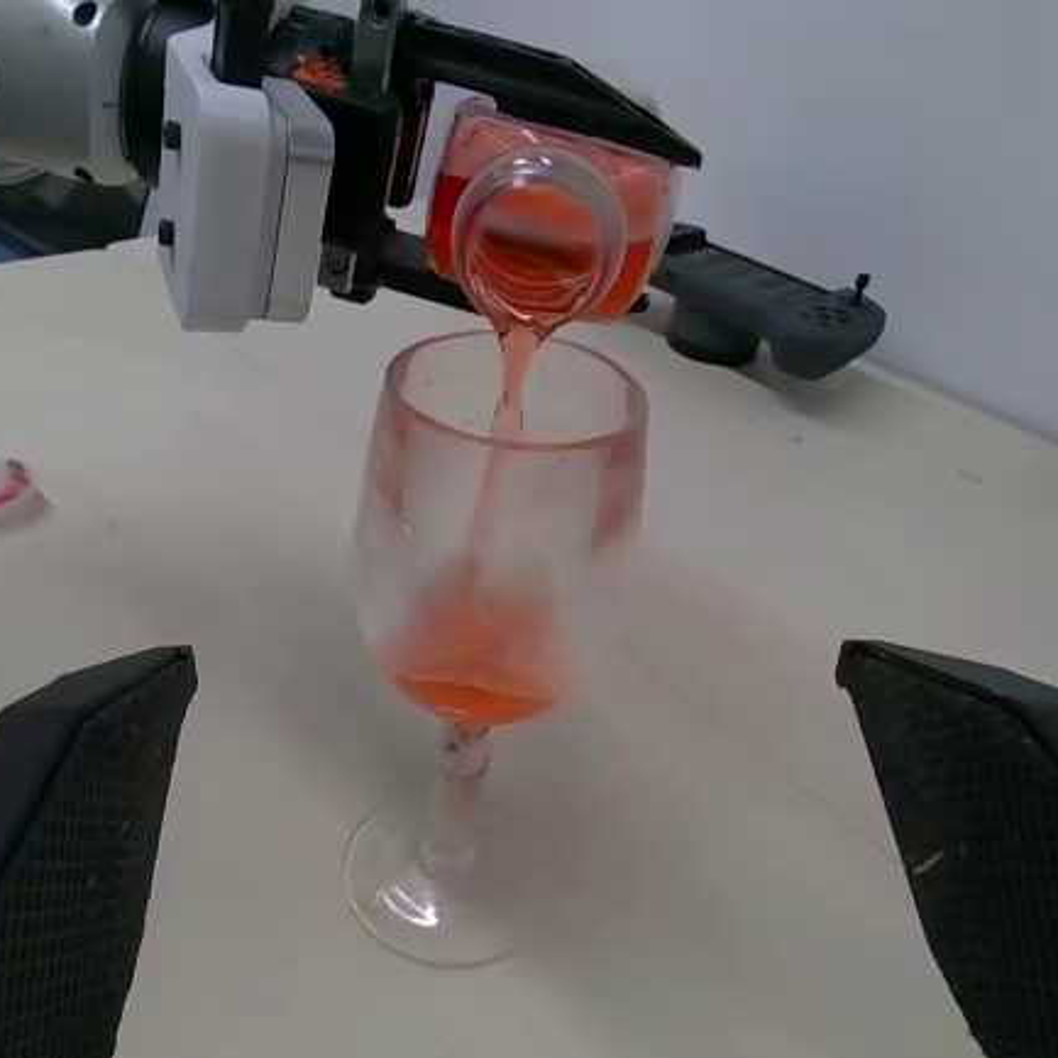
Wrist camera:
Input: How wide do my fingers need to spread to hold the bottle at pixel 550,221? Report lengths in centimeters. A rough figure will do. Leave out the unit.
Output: 5
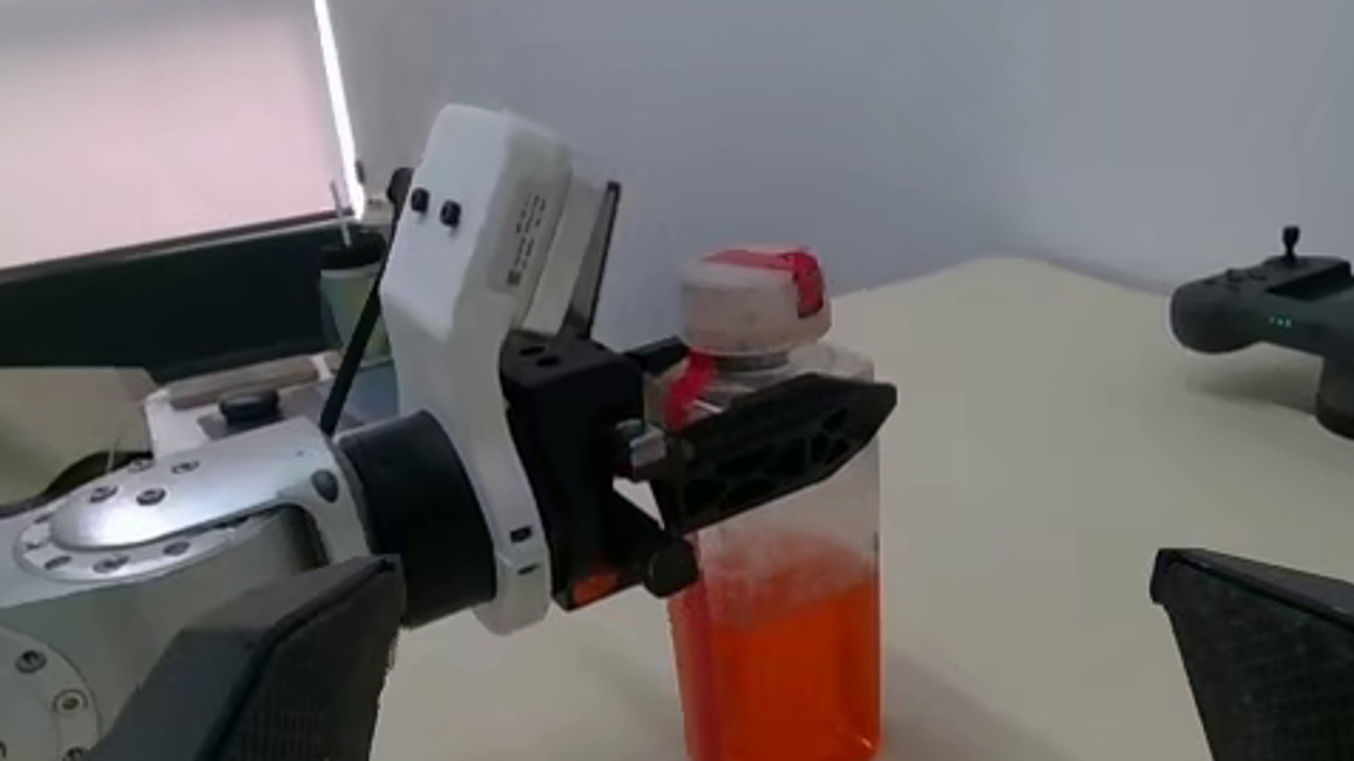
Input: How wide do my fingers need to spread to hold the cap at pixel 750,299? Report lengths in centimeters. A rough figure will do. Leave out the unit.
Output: 4
